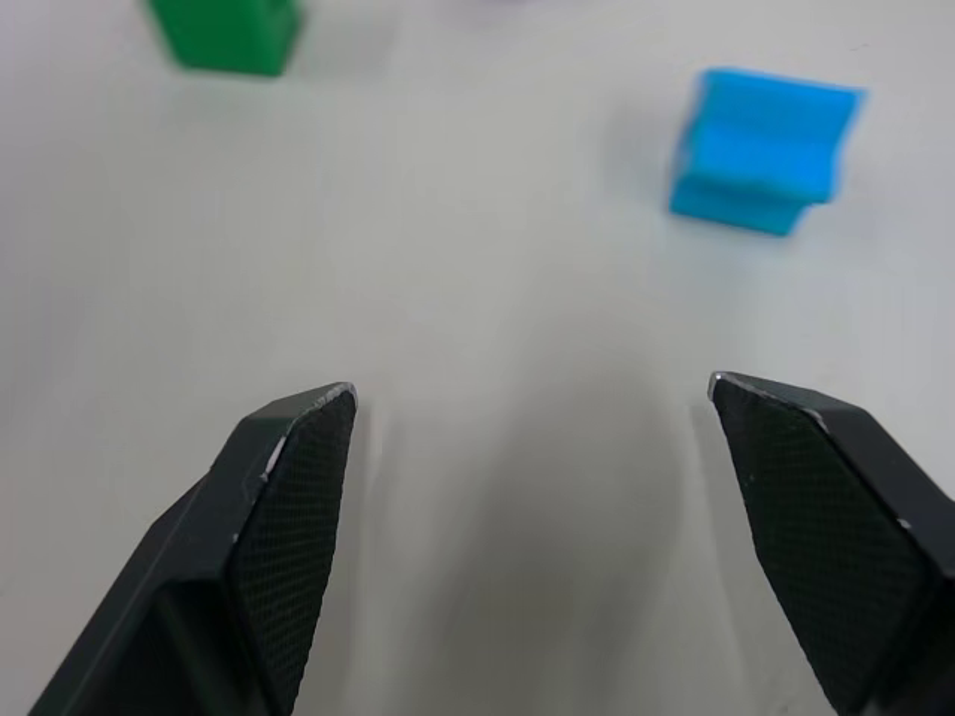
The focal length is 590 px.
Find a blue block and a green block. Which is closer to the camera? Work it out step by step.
Blue block: at (764, 149), depth ≈ 11.5 cm
Green block: at (224, 32), depth ≈ 14.4 cm
Comparison: 11.5 < 14.4
Closer to the camera: blue block
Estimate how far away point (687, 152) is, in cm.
12.1
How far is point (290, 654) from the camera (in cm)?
6.9
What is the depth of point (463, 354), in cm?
11.7
